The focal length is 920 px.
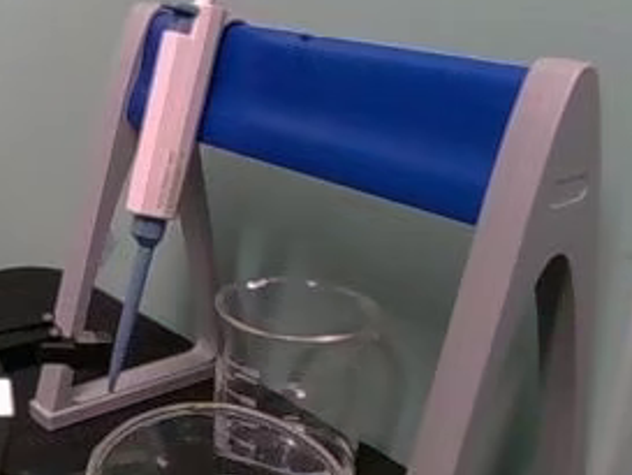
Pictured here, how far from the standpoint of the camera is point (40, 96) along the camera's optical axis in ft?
2.739

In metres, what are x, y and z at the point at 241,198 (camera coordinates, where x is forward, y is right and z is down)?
(0.664, -0.055, -0.028)

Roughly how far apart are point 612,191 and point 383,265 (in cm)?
15.7

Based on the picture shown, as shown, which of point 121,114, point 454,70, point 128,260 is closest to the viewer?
point 454,70

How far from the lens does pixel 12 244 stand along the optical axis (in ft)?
3.045

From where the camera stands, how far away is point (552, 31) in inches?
18.77

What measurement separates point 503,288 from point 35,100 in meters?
0.595

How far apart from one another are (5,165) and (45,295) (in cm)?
19.3

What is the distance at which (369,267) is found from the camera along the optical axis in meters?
0.593

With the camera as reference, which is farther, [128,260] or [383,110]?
[128,260]

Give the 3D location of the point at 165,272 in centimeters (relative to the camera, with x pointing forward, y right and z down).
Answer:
(73.7, -12.4, 2.9)

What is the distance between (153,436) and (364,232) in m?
0.427

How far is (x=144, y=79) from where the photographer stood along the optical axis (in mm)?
525

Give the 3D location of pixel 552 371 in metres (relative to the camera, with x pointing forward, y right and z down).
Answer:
(0.459, 0.111, 0.065)

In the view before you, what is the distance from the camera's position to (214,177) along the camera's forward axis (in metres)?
0.680

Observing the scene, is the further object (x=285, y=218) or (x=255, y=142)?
(x=285, y=218)

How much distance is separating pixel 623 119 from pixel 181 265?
37.0cm

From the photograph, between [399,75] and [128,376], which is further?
[128,376]

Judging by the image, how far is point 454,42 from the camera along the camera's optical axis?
1.691 feet

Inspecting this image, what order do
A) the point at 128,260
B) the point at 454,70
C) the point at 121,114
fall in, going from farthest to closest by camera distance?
the point at 128,260 > the point at 121,114 > the point at 454,70

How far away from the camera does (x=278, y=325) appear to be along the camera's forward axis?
550mm

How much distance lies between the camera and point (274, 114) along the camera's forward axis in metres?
0.478

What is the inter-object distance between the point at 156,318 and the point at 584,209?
17.21 inches
